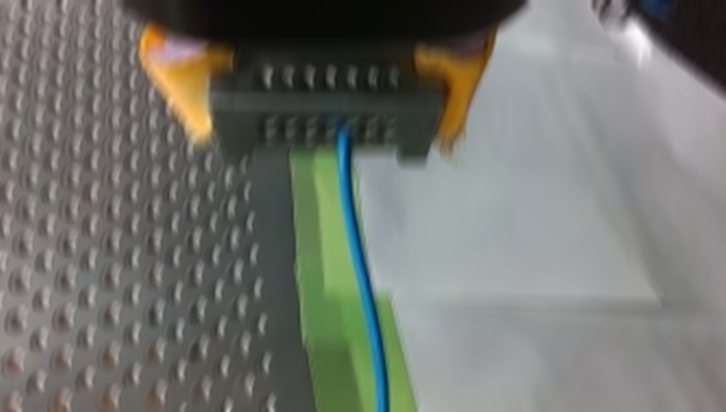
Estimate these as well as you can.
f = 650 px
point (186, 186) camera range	14 inches
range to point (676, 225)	19 inches
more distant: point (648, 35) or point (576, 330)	point (648, 35)
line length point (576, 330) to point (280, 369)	7 inches
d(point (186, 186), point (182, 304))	3 inches
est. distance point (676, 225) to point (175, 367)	14 inches
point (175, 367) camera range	12 inches
